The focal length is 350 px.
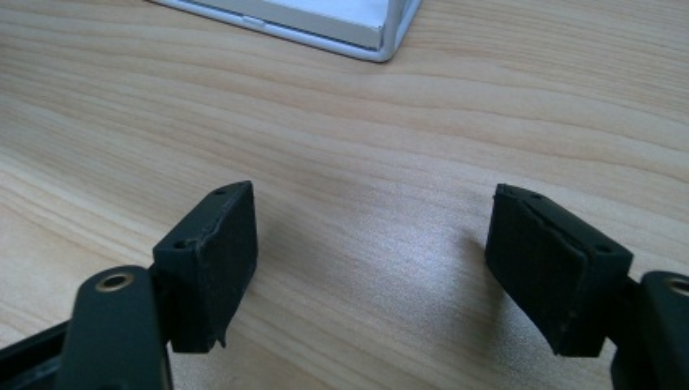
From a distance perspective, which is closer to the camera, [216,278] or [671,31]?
[216,278]

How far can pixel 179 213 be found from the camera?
0.111 meters

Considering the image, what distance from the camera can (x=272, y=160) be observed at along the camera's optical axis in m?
0.121

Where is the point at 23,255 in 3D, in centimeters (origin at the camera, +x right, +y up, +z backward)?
(-9.5, -1.8, -10.4)

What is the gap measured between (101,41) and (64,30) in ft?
0.064

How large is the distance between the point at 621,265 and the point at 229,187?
8.1cm

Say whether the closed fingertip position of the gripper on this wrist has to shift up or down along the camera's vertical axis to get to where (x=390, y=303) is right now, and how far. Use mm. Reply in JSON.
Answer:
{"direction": "down", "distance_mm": 24}

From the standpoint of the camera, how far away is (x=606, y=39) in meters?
0.152

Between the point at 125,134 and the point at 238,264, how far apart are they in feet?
0.266

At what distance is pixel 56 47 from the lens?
0.146 metres

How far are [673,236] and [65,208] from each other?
19.1cm

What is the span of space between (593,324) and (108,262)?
122 millimetres

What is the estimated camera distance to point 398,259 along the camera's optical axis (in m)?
0.105

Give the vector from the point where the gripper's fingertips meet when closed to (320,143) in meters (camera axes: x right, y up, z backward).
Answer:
(-0.017, 0.024, -0.012)

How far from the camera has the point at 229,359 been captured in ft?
0.300

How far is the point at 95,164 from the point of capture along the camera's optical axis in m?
0.120

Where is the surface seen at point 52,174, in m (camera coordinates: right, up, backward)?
(-0.098, 0.007, -0.118)

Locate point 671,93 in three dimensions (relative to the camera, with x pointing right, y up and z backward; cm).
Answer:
(12.8, 4.0, -13.8)

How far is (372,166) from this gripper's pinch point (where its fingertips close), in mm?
18

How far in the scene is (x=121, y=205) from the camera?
0.369 feet

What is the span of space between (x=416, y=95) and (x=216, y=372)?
11.3 cm

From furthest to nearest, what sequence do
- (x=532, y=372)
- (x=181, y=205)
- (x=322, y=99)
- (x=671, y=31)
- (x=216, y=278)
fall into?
(x=671, y=31)
(x=322, y=99)
(x=181, y=205)
(x=532, y=372)
(x=216, y=278)

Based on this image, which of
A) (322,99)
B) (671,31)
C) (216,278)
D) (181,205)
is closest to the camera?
(216,278)

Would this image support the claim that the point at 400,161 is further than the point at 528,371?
Yes

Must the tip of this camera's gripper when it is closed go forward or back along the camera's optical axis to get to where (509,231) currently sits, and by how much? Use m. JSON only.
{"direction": "back", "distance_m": 0.030}

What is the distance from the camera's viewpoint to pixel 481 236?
0.356 ft
